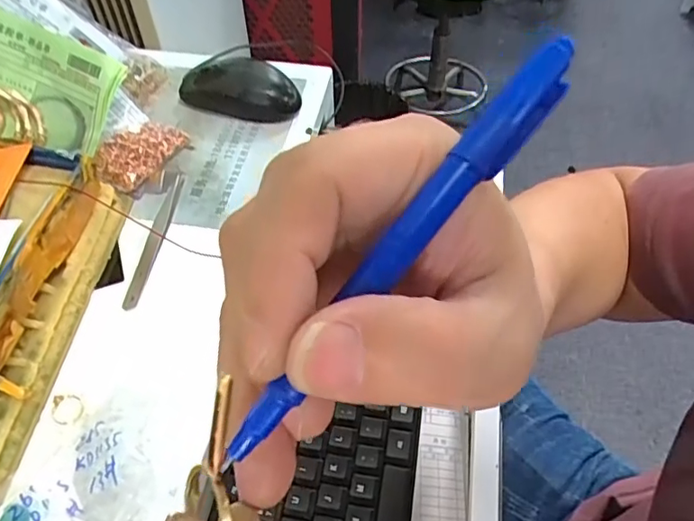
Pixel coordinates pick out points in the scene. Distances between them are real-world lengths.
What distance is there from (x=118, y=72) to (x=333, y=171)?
37.1 cm

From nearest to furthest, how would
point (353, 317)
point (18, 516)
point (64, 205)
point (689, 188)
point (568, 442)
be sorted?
point (353, 317), point (18, 516), point (689, 188), point (64, 205), point (568, 442)

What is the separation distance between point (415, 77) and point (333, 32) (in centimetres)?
49.7

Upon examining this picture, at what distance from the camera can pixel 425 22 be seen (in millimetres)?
1391

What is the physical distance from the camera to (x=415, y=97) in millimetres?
1545

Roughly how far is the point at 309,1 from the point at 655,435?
1.102 m

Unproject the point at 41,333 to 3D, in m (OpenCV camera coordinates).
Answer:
(-0.189, 0.045, 0.334)

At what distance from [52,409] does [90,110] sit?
23.5 centimetres

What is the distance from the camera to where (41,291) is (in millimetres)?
346

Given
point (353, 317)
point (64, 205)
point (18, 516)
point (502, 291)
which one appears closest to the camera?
point (353, 317)

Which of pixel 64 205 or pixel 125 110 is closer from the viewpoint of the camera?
pixel 64 205

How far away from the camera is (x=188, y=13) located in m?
0.899

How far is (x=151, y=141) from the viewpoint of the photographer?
443 mm

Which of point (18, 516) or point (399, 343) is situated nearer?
point (399, 343)

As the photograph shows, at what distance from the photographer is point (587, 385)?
1092mm

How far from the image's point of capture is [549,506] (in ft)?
1.650

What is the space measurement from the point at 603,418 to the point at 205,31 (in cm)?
103.8

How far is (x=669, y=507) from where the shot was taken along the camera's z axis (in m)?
0.328

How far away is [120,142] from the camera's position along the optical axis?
440 millimetres

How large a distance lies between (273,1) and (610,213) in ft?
3.353

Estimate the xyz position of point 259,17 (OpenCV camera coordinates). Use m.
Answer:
(-0.193, -0.534, 1.189)

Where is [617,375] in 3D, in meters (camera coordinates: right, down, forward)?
(0.547, 0.232, 1.092)

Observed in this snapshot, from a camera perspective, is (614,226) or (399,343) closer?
(399,343)
